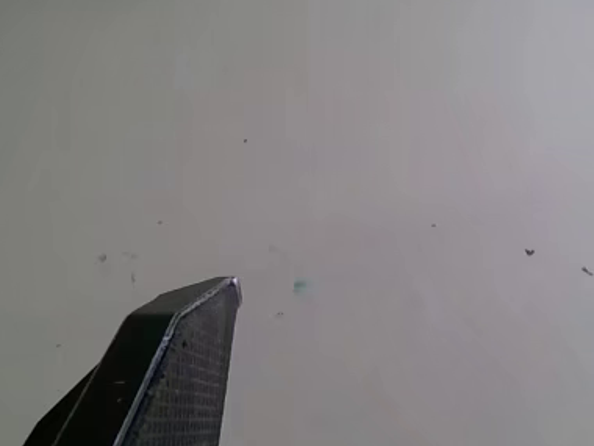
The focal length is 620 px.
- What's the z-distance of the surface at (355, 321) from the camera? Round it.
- roughly 7 inches
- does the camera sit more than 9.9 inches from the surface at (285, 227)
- no
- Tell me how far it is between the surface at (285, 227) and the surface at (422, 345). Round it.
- roughly 2 inches
